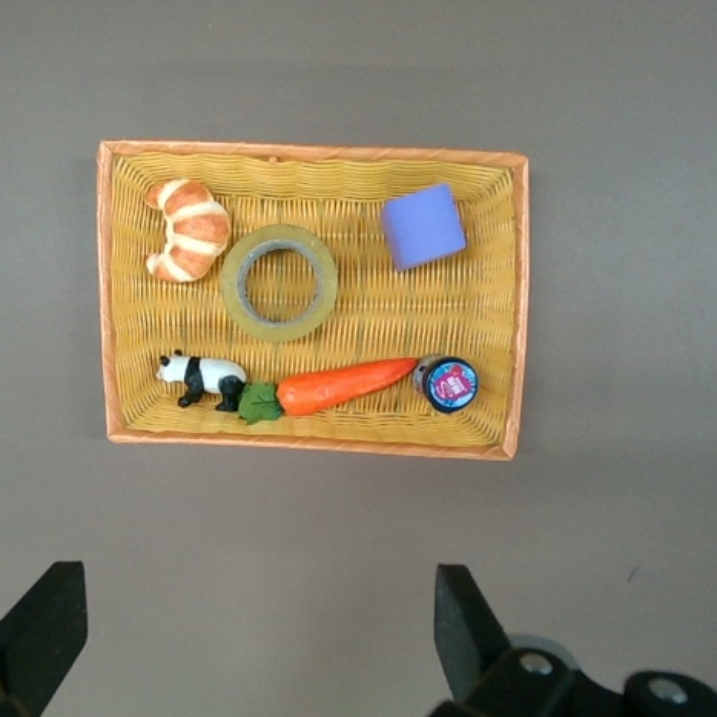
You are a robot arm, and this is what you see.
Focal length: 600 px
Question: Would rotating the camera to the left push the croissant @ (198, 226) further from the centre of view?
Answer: No

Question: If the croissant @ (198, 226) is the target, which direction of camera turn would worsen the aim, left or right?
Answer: Right

